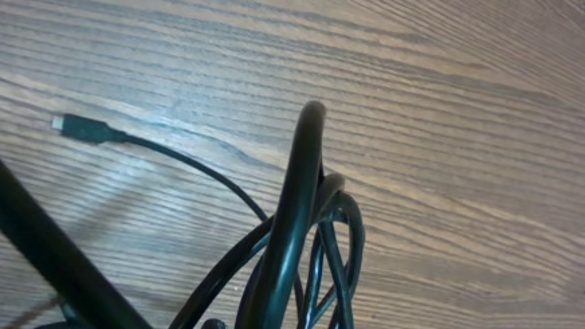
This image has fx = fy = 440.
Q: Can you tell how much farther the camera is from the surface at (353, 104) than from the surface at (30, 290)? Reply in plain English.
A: Approximately 11.1 cm.
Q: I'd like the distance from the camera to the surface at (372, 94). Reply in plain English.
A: It's roughly 34.0 cm from the lens.
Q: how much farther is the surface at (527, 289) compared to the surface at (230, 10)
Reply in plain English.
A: 12.9 cm, approximately.
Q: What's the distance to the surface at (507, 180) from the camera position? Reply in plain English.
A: Depth: 40.9 cm.
